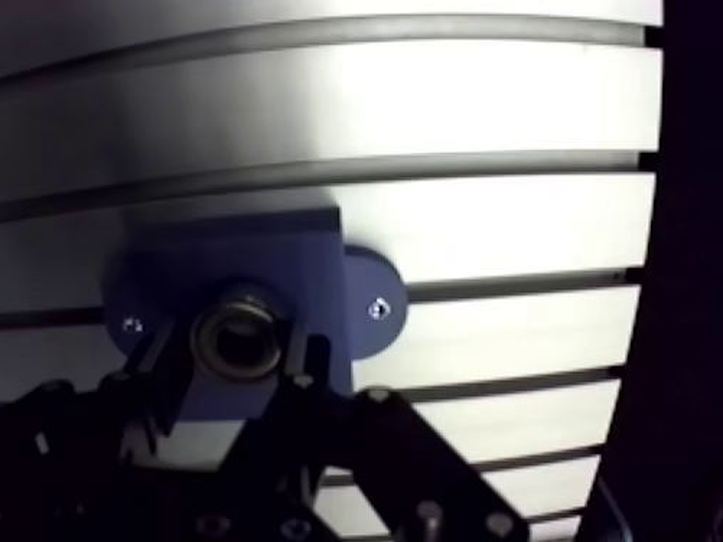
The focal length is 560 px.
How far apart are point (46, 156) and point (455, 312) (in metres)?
0.17

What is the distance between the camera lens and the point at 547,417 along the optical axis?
0.808 feet

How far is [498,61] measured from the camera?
0.588ft

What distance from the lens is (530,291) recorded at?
0.22m

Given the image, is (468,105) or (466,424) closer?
(468,105)

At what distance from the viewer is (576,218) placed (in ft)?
0.67

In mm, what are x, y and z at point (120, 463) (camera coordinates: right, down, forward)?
(-48, 38, 98)

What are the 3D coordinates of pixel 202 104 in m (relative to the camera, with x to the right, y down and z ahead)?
(-0.054, -0.058, 0.180)

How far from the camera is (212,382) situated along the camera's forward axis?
0.19 m

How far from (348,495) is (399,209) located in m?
0.15

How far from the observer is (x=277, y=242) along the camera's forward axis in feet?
0.58

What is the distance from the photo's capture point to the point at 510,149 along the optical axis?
0.19 metres

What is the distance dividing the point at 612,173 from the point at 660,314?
1.40m

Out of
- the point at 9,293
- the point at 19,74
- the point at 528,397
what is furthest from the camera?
the point at 528,397

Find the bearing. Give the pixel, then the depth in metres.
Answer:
(238, 330), 0.178 metres

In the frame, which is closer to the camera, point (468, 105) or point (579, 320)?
point (468, 105)

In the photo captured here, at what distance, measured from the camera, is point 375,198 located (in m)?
0.20
